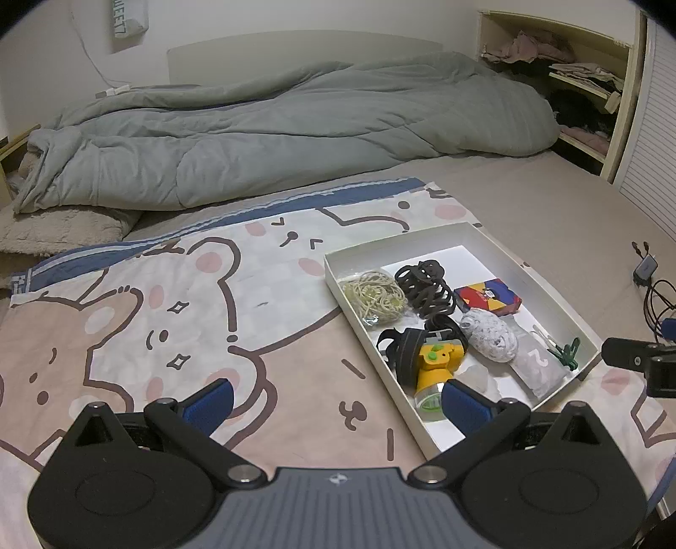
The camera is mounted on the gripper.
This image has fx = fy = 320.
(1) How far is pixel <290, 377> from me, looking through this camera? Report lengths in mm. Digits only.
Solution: 362
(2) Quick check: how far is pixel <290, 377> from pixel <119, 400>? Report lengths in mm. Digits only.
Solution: 231
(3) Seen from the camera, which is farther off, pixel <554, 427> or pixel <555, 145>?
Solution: pixel <555, 145>
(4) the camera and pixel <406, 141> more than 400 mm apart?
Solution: yep
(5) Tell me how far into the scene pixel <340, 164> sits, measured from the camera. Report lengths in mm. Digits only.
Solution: 720
